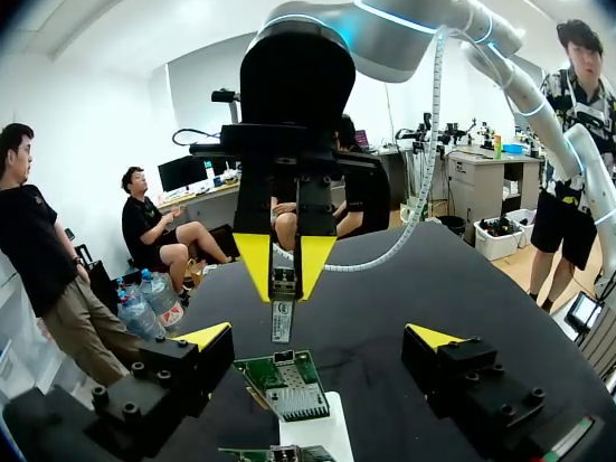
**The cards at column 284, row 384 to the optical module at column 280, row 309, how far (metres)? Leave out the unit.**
0.09

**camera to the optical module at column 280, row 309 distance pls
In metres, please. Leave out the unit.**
0.13

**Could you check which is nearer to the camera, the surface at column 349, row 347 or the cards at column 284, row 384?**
cards at column 284, row 384

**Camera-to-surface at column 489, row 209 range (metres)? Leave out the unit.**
1.54

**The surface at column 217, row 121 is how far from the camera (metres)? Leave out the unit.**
2.46

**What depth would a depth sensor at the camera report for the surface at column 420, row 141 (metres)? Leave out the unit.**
2.05

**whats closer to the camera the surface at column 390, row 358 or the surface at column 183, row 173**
surface at column 390, row 358

